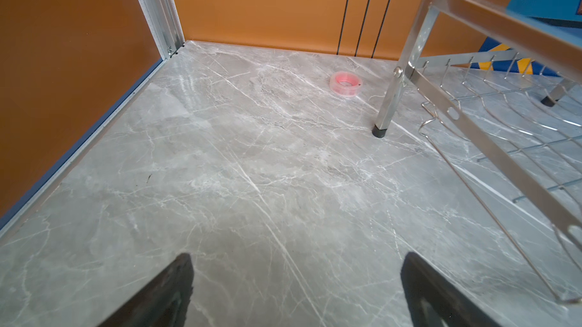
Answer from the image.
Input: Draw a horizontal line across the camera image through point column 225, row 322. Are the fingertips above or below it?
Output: Above
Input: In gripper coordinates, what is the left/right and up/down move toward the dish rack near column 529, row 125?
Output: Right 33.1 centimetres, down 2.9 centimetres
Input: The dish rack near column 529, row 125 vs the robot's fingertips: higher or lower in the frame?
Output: Higher
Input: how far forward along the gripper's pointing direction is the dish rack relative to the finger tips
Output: Roughly 21.8 centimetres
